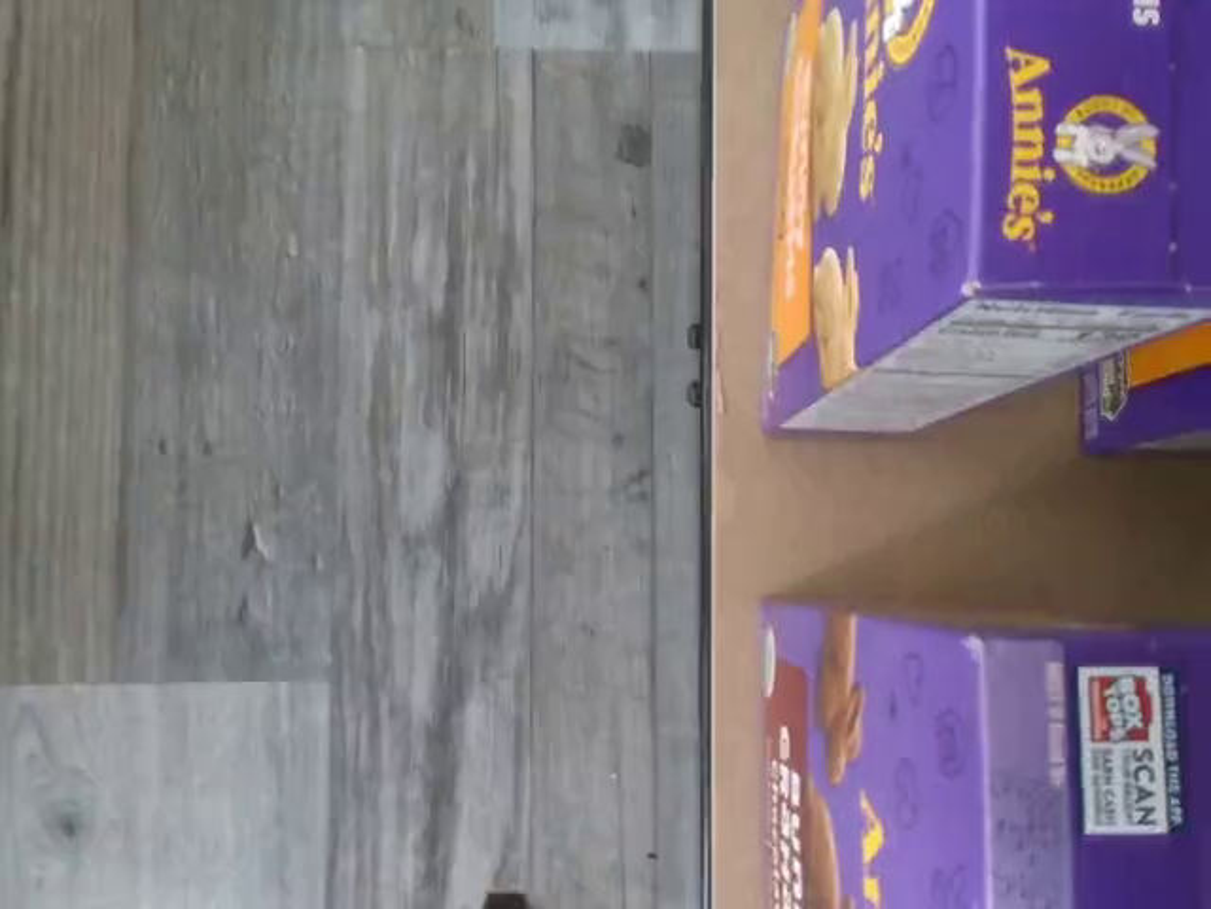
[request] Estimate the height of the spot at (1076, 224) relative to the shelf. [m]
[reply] ~0.201 metres
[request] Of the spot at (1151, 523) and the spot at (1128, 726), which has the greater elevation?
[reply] The spot at (1128, 726)
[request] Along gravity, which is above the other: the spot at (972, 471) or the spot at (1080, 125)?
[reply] The spot at (1080, 125)
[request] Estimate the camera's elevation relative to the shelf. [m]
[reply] ~0.379 metres
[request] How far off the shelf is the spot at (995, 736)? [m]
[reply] ~0.203 metres
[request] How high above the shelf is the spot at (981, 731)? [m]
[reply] ~0.201 metres
